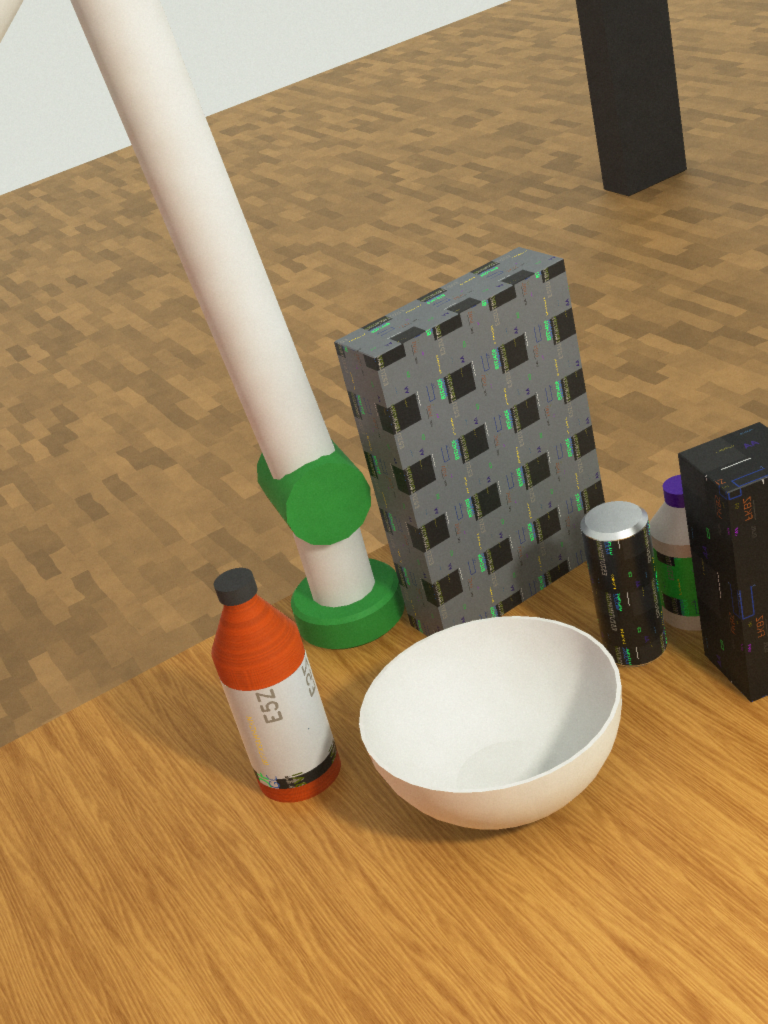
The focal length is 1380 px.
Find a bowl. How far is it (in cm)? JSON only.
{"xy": [494, 720], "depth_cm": 110.3}
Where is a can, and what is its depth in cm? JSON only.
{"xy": [624, 582], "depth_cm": 108.7}
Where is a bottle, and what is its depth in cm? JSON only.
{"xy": [272, 693], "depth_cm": 103.6}
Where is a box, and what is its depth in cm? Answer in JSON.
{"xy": [477, 438], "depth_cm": 115.1}
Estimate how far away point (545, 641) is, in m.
1.088
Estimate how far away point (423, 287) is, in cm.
356.8
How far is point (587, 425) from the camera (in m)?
1.222
